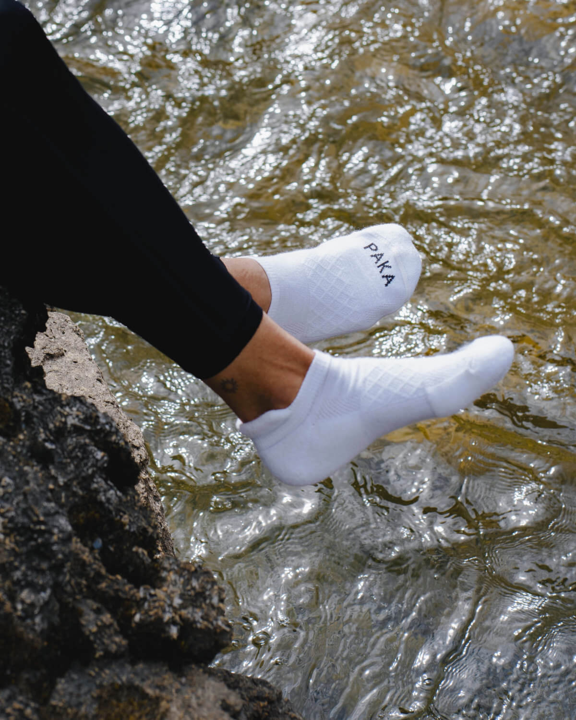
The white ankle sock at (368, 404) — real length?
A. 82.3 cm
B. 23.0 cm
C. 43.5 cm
B.

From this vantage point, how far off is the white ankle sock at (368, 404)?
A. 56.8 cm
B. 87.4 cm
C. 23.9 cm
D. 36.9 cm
B.

